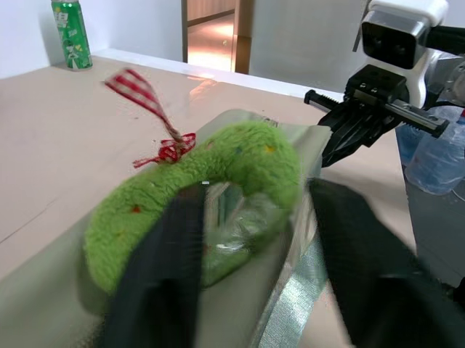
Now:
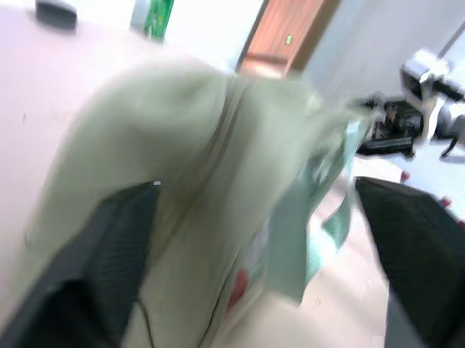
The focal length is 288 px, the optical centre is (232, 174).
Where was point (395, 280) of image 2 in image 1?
on the gripper
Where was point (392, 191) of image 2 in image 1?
on the gripper
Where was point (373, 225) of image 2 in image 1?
on the gripper
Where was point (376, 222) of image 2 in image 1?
on the gripper
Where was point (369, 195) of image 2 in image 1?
on the gripper
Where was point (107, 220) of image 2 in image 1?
on the gripper
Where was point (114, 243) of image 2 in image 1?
on the gripper
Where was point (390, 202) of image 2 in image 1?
on the gripper
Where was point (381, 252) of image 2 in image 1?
on the gripper
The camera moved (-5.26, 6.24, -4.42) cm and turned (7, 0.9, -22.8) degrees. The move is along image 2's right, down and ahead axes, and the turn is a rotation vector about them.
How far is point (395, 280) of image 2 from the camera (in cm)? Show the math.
Match in image 1: it moves with the camera, so can't triangulate
Estimated depth ~ 7.7 cm
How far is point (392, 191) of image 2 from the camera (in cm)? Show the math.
Match in image 1: it moves with the camera, so can't triangulate
Estimated depth ~ 8.3 cm
